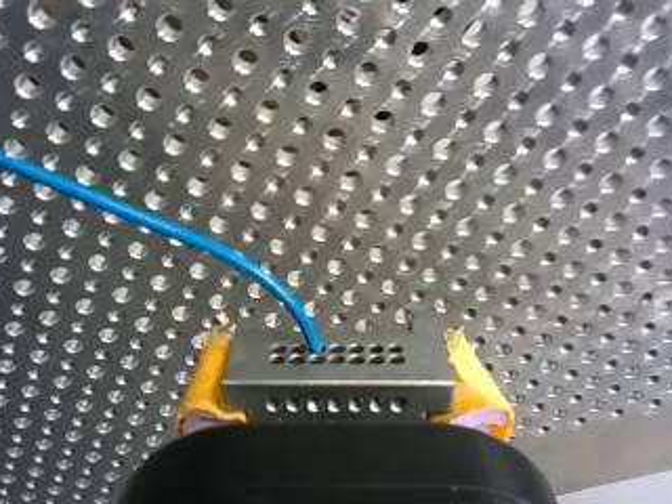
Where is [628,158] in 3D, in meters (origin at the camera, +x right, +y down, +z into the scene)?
(0.119, -0.038, 0.263)

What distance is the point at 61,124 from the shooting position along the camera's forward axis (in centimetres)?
24.8

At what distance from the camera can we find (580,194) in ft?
0.88

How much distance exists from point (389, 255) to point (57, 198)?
0.14 m

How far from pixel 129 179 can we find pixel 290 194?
67mm

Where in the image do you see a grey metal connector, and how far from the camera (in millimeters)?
(339, 364), 114 millimeters

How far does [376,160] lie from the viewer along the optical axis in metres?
0.26

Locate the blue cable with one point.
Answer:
(85, 194)

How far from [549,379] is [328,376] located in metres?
0.26

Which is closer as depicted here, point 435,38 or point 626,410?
point 435,38

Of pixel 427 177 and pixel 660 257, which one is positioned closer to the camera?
pixel 427 177

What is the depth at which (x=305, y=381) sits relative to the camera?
0.359 feet

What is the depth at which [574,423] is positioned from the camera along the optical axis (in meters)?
0.36

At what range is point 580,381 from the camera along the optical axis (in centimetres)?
33.6

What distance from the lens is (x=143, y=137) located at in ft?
0.82

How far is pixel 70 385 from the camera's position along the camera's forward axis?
33.2 cm

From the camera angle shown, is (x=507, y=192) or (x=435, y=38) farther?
(x=507, y=192)

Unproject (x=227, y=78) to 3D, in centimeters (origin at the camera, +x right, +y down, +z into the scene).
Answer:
(-4.0, -6.5, 23.7)

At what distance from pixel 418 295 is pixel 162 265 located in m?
0.12
